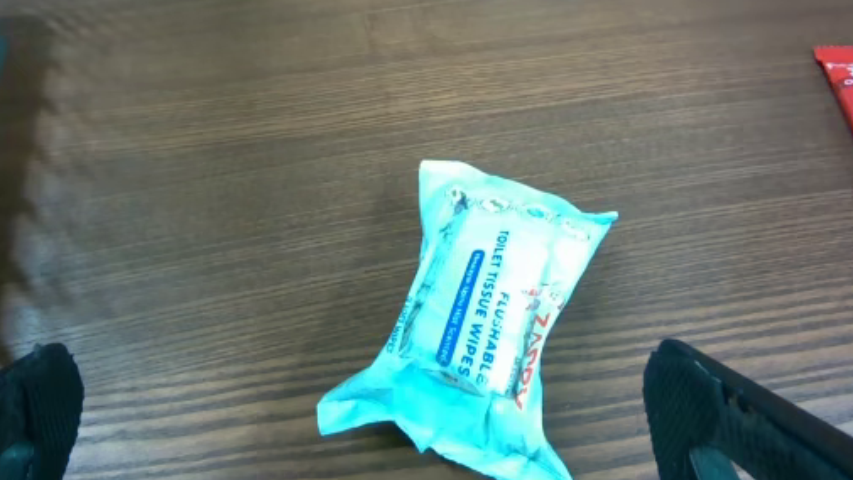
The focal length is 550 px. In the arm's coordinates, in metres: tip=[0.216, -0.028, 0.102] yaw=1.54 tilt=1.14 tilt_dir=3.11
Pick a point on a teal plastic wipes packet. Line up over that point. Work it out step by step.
Teal plastic wipes packet: pixel (450, 382)
Where the gripper would land: below the picture
Gap right in the picture ≈ 0.025 m
Gap up in the picture ≈ 0.024 m
Picture right, in the arm's axes = (cos(yaw), sin(yaw)) = (cos(1.54), sin(1.54)) = (0.031, 1.000)
Picture up, in the arm's axes = (-sin(yaw), cos(yaw)) = (-1.000, 0.031)
Move = gap right * picture right + gap up * picture up = 0.025 * (0.031, 1.000) + 0.024 * (-1.000, 0.031) = (-0.023, 0.026) m
Goal = tip + move = (0.216, -0.028) + (-0.023, 0.026) = (0.193, -0.002) m
Distance to move = sqrt((-0.023)^2 + 0.026^2) = 0.035 m
Lined up already (within 0.02 m)? 0.035 >= 0.02, so no
